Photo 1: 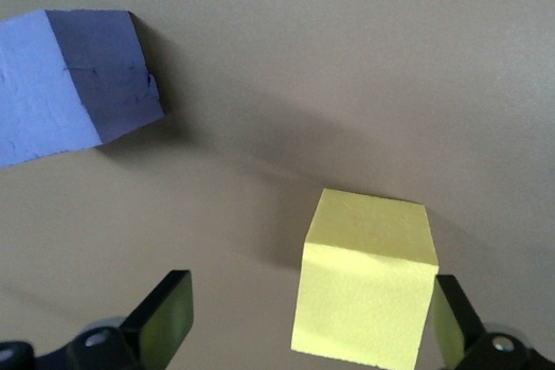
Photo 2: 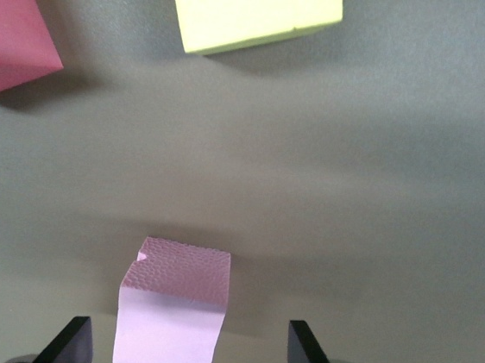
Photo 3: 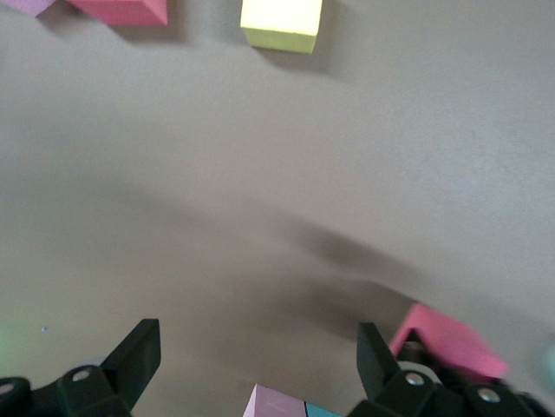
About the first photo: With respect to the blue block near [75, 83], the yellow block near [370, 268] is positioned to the right in the frame.
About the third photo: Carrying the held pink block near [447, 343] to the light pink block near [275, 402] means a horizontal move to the left in the frame.
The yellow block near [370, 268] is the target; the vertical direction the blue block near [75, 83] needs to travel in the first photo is down.
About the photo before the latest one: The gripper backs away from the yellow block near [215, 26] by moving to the left.
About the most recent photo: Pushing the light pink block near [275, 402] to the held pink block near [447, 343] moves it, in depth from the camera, closer
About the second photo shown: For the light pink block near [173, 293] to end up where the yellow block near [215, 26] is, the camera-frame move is 2.2 cm right, 11.4 cm up and 5.8 cm back.
